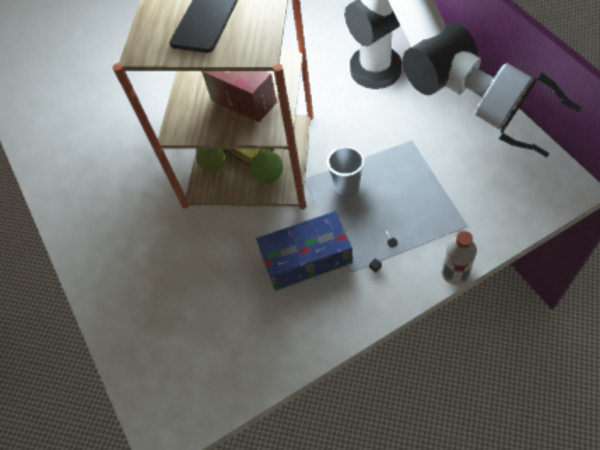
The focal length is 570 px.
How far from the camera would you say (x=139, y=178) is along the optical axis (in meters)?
1.35

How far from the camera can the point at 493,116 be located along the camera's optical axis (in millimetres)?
1059

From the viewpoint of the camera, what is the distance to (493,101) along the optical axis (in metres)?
1.05

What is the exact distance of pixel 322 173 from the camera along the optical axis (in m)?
1.30

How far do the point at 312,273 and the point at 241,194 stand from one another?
265 millimetres

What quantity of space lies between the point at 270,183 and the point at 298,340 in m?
0.38

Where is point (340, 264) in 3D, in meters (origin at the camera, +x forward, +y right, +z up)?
(1.153, 0.083, -0.081)

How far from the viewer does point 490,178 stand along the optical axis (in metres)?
1.25

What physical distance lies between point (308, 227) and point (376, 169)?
249 mm

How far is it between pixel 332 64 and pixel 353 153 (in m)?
0.38

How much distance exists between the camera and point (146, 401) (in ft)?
3.47

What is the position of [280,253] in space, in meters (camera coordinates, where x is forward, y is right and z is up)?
(1.124, -0.038, -0.057)

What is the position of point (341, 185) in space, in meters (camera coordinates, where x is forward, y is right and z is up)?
(1.217, 0.090, 0.085)

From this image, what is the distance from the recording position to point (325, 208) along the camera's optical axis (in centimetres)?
124.7

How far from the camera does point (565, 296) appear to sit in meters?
1.75

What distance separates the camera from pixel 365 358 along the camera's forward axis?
171.2cm

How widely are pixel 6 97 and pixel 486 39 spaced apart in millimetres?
1227
